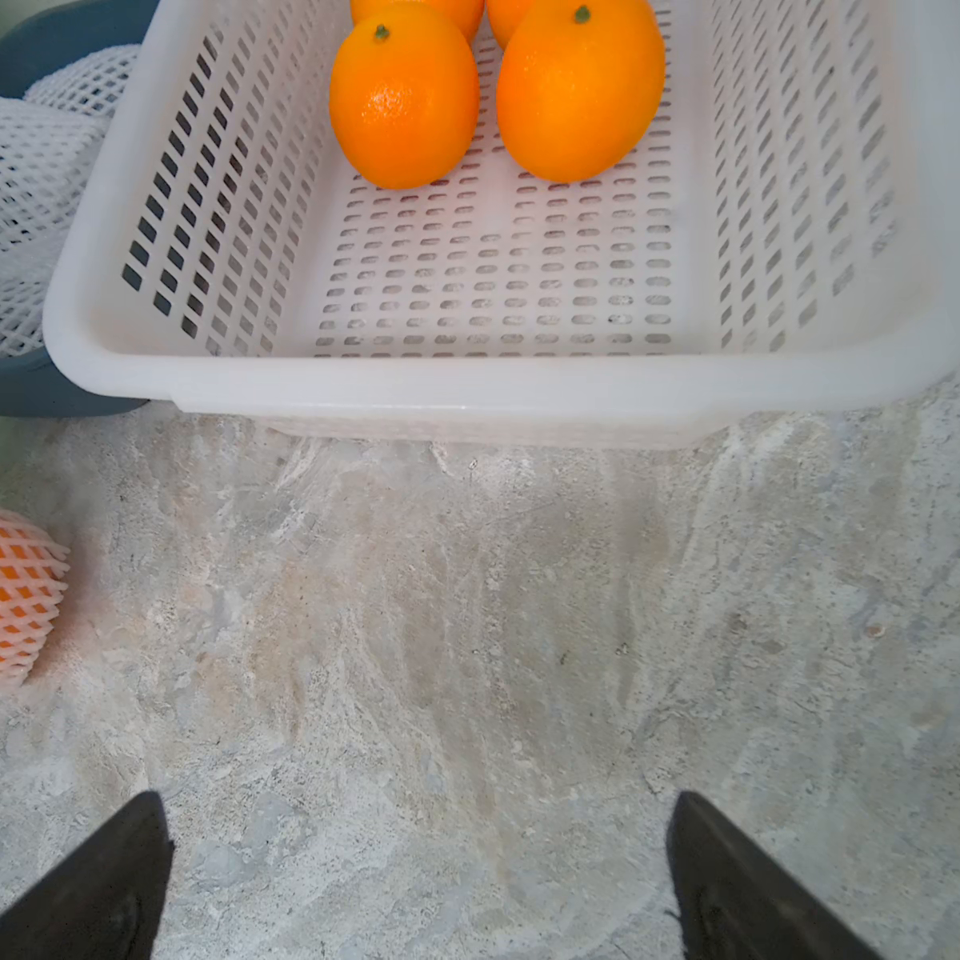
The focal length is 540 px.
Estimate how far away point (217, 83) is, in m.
0.24
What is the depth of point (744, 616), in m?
0.20
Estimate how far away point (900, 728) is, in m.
0.18
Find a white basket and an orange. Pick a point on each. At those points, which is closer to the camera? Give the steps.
White basket: at (782, 265), depth ≈ 18.7 cm
Orange: at (586, 58), depth ≈ 23.0 cm
Compare the depths: 18.7 < 23.0
Closer: white basket
